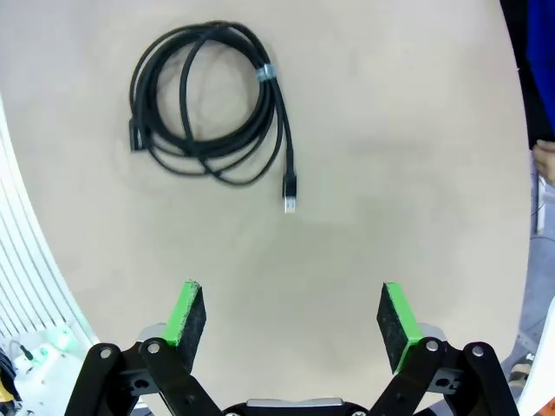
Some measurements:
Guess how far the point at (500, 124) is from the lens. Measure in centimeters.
30.5cm

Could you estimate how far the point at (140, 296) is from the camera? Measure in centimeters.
30.5cm

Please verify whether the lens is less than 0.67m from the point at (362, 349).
yes

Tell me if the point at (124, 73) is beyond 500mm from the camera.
no

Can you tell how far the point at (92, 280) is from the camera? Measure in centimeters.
29.3cm

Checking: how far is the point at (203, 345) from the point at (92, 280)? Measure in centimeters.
14.4cm

